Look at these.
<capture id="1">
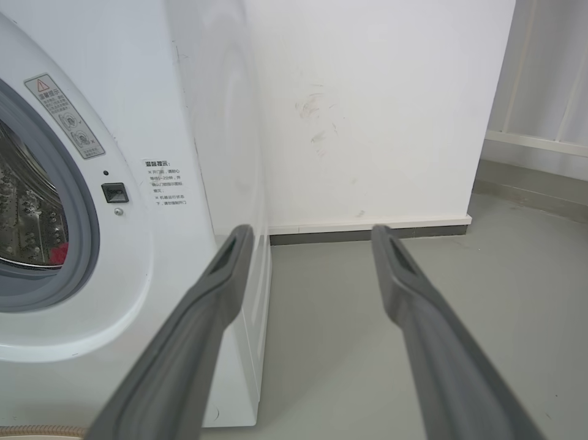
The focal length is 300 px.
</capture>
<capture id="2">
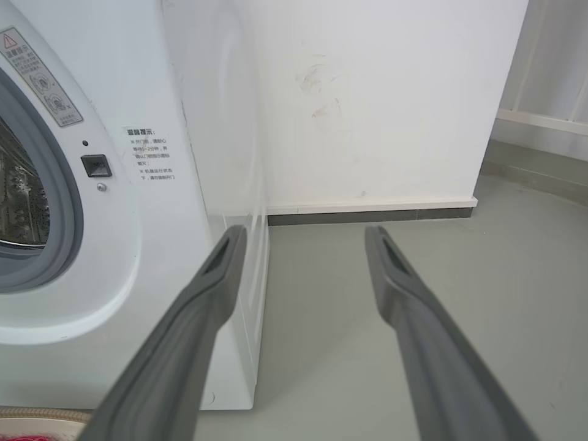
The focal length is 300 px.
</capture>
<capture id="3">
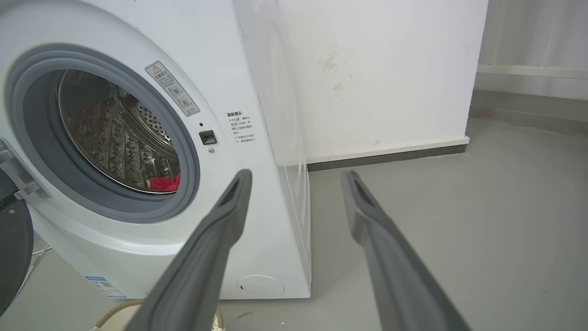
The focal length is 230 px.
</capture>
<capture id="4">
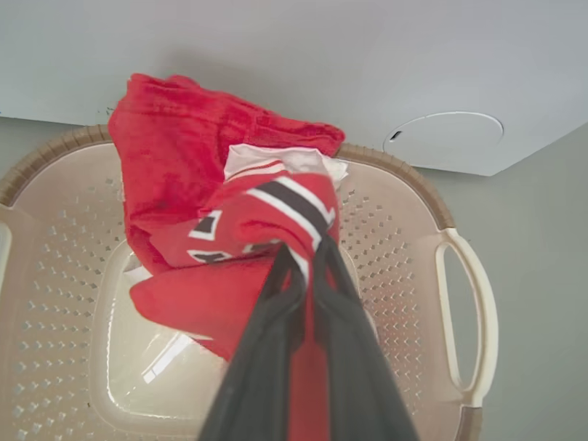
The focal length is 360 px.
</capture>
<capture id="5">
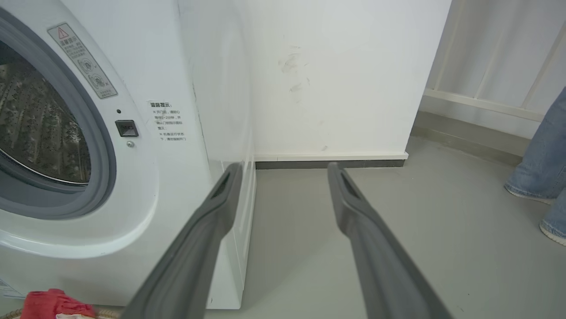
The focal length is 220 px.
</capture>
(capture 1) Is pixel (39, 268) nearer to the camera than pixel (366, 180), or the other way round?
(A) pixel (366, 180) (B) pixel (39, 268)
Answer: B
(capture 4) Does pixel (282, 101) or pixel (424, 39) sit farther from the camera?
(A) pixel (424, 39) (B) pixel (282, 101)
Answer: B
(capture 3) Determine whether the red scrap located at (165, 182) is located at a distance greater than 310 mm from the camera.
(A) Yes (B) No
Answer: A
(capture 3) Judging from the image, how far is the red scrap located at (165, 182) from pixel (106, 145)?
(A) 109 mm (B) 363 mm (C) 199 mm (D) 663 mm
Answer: C
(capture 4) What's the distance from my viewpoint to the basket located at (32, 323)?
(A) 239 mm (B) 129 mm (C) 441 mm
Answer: A
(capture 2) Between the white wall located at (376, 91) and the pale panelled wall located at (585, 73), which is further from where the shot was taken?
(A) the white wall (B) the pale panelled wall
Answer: B
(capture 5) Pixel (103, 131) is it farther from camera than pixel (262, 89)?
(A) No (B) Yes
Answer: A
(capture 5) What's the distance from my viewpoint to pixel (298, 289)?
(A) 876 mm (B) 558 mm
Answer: B
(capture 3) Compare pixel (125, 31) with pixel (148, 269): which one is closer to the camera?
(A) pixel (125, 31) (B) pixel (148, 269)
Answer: A
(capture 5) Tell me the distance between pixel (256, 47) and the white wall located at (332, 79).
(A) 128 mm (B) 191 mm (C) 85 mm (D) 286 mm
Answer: D
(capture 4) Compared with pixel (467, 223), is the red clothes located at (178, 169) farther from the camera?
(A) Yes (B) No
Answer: B
